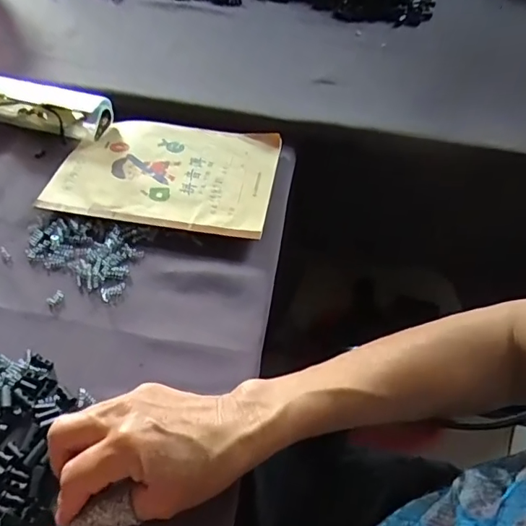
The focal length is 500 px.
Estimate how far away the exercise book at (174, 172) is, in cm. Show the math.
Opposite edges: (64, 159), (272, 187)
True size ≈ 20.4 cm
Apparent size = √((272 - 64)² + (187 - 159)²) = 210 px
Depth = focal length · true size / apparent size = 500 · 20.4 / 210 = 48.6 cm
